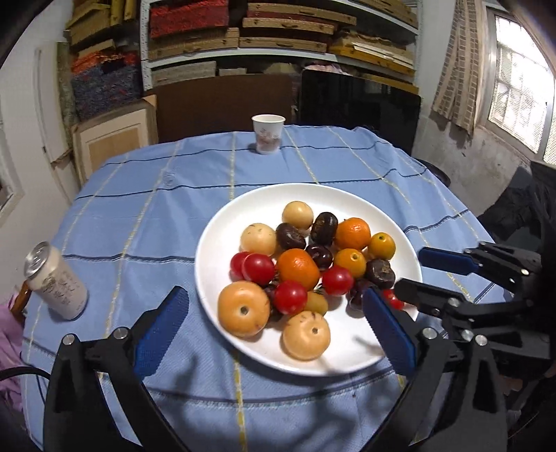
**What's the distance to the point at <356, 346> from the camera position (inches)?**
6.8 inches, roughly.

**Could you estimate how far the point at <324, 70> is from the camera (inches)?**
Estimated at 41.2 inches.

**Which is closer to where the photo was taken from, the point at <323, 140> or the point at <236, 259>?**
That's the point at <236, 259>.

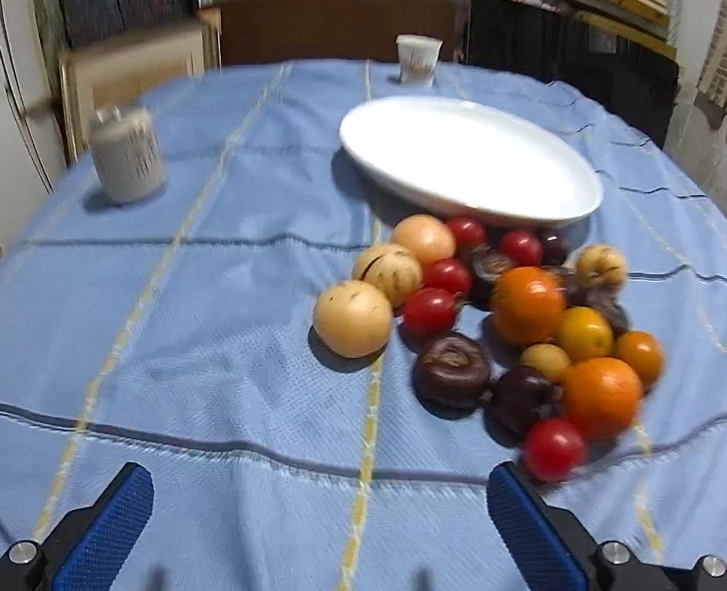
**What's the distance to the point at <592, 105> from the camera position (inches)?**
25.5 inches, roughly.

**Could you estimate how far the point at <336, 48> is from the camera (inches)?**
Estimated at 49.9 inches.

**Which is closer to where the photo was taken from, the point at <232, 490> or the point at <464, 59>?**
That's the point at <232, 490>.

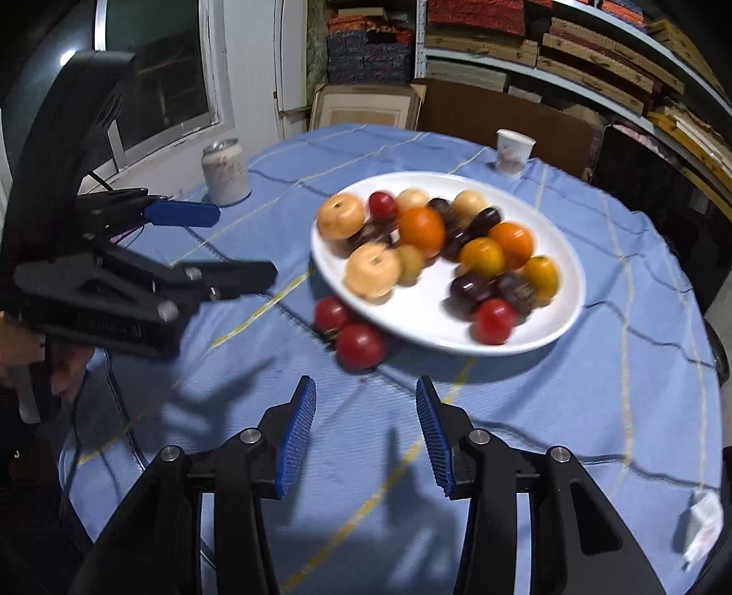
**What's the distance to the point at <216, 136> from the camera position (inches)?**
40.7 inches, roughly.

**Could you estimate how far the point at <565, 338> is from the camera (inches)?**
Estimated at 7.9 inches.

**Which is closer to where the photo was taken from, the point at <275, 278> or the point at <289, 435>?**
That's the point at <289, 435>.

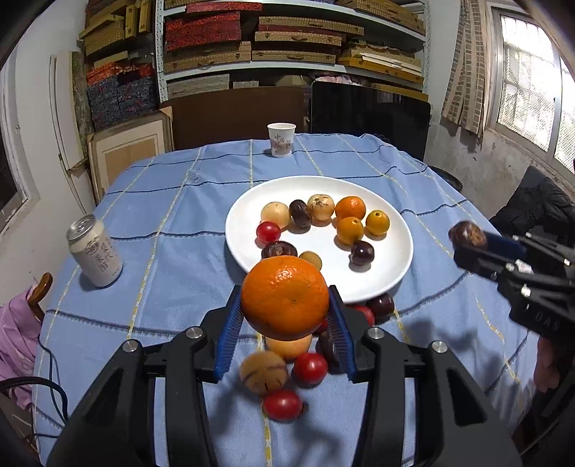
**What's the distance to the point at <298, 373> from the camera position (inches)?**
6.3 inches, roughly.

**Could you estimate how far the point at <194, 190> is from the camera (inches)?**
Estimated at 16.6 inches.

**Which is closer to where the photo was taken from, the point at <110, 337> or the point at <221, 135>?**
That's the point at <110, 337>.

